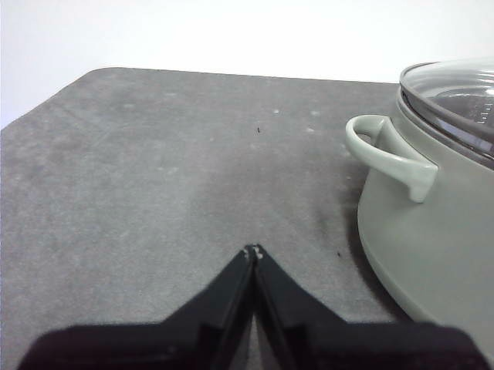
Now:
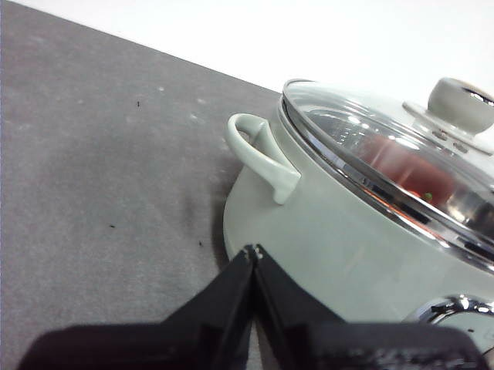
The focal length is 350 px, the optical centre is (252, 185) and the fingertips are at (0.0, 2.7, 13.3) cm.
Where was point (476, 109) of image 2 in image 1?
out of view
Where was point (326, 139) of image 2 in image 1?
[462, 122]
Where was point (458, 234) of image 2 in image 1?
out of view
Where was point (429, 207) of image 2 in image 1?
out of view
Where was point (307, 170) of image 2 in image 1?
[445, 161]
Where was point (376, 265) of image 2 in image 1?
out of view
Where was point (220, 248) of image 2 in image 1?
[360, 257]
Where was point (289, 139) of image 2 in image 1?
[417, 131]
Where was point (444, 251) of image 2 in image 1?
out of view
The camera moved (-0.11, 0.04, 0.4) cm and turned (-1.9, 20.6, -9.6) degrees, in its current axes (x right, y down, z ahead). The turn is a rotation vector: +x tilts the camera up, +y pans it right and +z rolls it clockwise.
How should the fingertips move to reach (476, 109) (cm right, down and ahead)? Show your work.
Same point in image 1: out of view, so can't triangulate
Depth ≈ 22.8 cm
Right of the camera = (x - centre x) * depth / focal length = (476 - 252) * 22.8 / 350 = 14.6 cm
Down from the camera = (y - centre y) * depth / focal length = (109 - 185) * 22.8 / 350 = -5.0 cm
Offset = (right, down, depth) - fingertips = (14.6, -5.0, 22.8) - (0.0, 2.7, 13.3) = (14.6, -7.7, 9.5) cm
Between the fingers? no
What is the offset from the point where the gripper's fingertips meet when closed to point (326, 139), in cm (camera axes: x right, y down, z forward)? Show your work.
Same point in image 1: (462, 122)
Lens distortion: small
Without the rotation = (462, 122) rotated by (1.9, -20.6, 9.6) degrees = (324, 141)
Shift in x = 324 - 326 = -2 px, too small to triangulate
Depth ≈ 20.1 cm
Right of the camera = (x - centre x) * depth / focal length = (326 - 252) * 20.1 / 350 = 4.2 cm
Down from the camera = (y - centre y) * depth / focal length = (139 - 185) * 20.1 / 350 = -2.6 cm
Offset = (right, down, depth) - fingertips = (4.2, -2.6, 20.1) - (0.0, 2.7, 13.3) = (4.2, -5.3, 6.8) cm
Between the fingers? no
